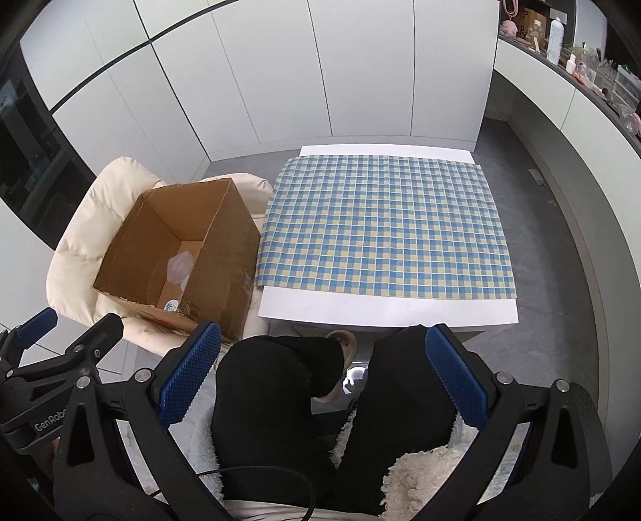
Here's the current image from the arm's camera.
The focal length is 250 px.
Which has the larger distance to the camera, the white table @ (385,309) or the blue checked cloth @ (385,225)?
I think the blue checked cloth.

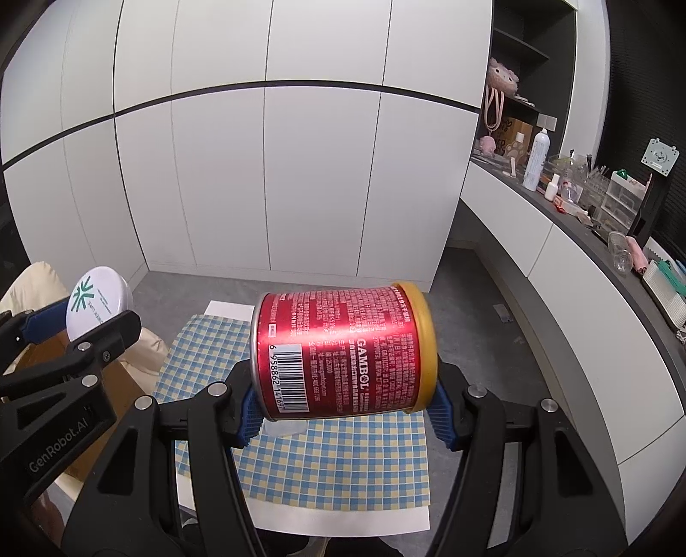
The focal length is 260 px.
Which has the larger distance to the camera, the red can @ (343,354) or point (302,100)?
I think point (302,100).

